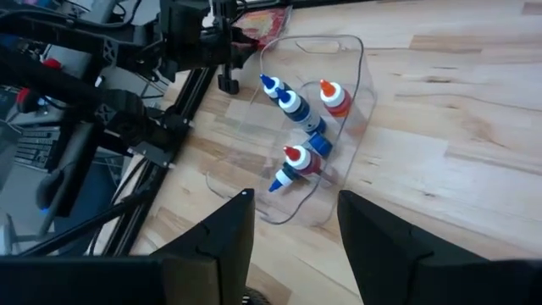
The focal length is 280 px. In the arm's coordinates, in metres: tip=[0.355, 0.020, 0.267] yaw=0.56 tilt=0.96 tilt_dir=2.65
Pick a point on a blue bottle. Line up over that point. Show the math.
Blue bottle: at (298, 110)
Where the gripper would land: (421, 252)
Gap right in the picture ~ -0.105 m
Gap up in the picture ~ 0.187 m
Picture right, in the arm's axes = (cos(yaw), sin(yaw)) = (cos(0.56), sin(0.56)) = (0.847, 0.531)
Picture up, in the arm's axes = (-sin(yaw), cos(yaw)) = (-0.531, 0.847)
Move = gap right * picture right + gap up * picture up = -0.105 * (0.847, 0.531) + 0.187 * (-0.531, 0.847) = (-0.188, 0.103) m
New position = tip + move = (0.355, 0.020) + (-0.188, 0.103) = (0.167, 0.123) m
Length of the move = sqrt((-0.188)**2 + 0.103**2) = 0.214 m
Lined up before moving (within 0.02 m)? 0.214 >= 0.02, so no
